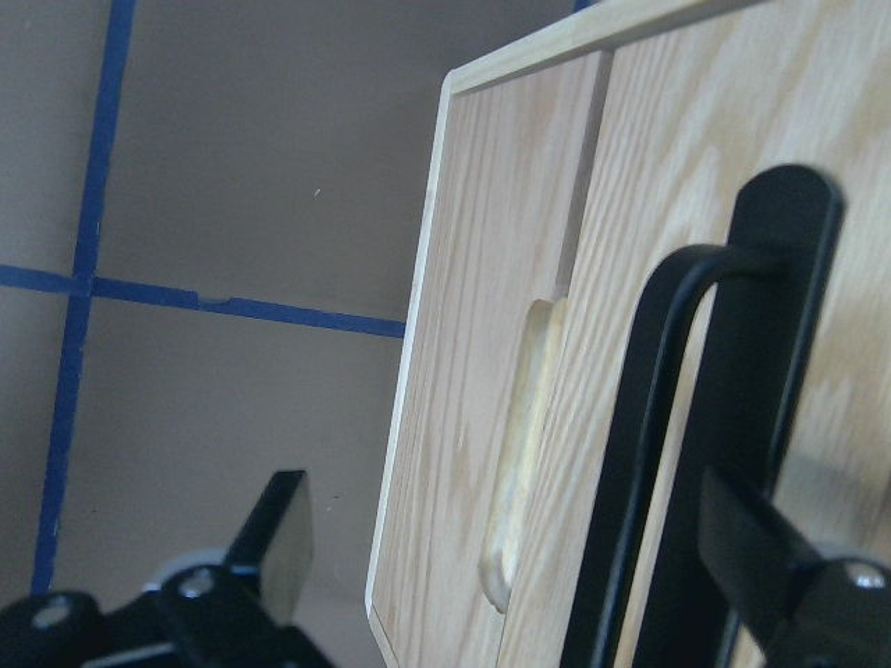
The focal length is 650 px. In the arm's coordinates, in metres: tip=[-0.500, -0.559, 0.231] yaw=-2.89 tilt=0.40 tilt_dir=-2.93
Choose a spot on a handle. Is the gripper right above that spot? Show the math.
Handle: at (655, 461)
Spot straight below the gripper: (324, 318)
Gap right in the image ≈ 0.026 m
Gap up in the image ≈ 0.013 m (measured parallel to the ground, though from here the point appears below the landing spot)
Image right, in the arm's axes = (cos(yaw), sin(yaw)) = (cos(-2.89), sin(-2.89)) = (-0.969, -0.249)
Image up, in the arm's axes = (-sin(yaw), cos(yaw)) = (0.249, -0.969)
Move = gap right × image right + gap up × image up = 0.026 × (-0.969, -0.249) + 0.013 × (0.249, -0.969) = (-0.022, -0.019) m
New position = tip + move = (-0.500, -0.559) + (-0.022, -0.019) = (-0.522, -0.578) m
Distance to move = √((-0.022)² + (-0.019)²) = 0.029 m
Lined up (within 0.02 m)? 0.029 ≥ 0.02, so no
